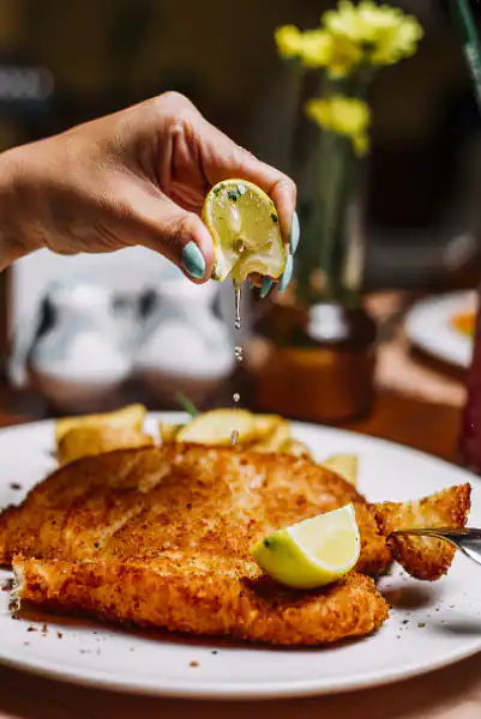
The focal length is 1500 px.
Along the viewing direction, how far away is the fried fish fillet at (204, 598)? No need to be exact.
68 centimetres
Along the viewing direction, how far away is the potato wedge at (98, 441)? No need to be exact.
88 centimetres
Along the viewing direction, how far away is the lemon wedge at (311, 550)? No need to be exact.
67 centimetres
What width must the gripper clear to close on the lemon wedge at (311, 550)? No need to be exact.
3 centimetres
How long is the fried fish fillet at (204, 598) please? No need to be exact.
17 centimetres
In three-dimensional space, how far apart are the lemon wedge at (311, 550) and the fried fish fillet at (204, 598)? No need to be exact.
5 centimetres
